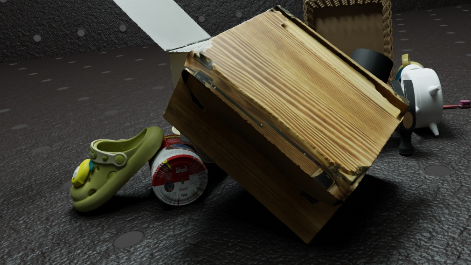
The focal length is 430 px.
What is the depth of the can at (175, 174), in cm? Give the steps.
Endpoints: (177, 135), (177, 206)
Physical size: about 12.1 cm
Apparent size = 206 - 135 = 71 px
Distance from the camera = focal length * physical size / apparent size = 430 * 12.1 / 71 = 73.3 cm
